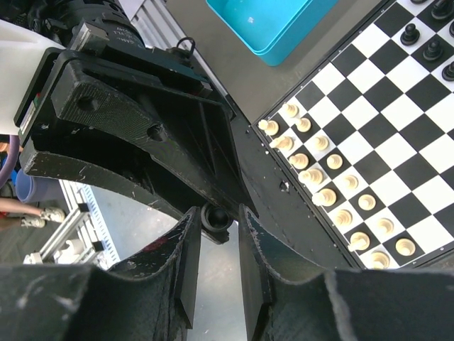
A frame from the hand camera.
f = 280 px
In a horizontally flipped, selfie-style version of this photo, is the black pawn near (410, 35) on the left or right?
left

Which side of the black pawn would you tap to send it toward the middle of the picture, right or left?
right

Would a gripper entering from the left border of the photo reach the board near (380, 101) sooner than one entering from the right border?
no

